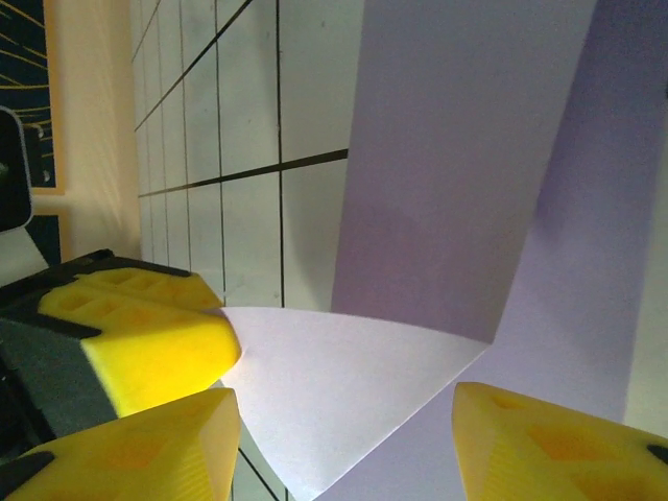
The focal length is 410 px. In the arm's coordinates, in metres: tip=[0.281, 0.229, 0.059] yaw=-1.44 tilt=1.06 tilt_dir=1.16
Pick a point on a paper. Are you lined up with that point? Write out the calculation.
Paper: at (326, 383)
Going straight down, the gripper lands at: (482, 371)
Offset right in the picture: about -0.028 m
Offset up in the picture: about -0.003 m
Picture right, in the arm's axes = (cos(yaw), sin(yaw)) = (cos(-1.44), sin(-1.44)) = (0.130, -0.991)
Picture up, in the arm's axes = (-sin(yaw), cos(yaw)) = (0.991, 0.130)
Move = offset right * picture right + offset up * picture up = -0.028 * (0.130, -0.991) + (-0.003) * (0.991, 0.130) = (-0.007, 0.027) m
New position = tip + move = (0.281, 0.229) + (-0.007, 0.027) = (0.274, 0.256) m
Length of the move = sqrt((-0.007)^2 + 0.027^2) = 0.028 m
Lined up (within 0.02 m)? 0.028 >= 0.02, so no
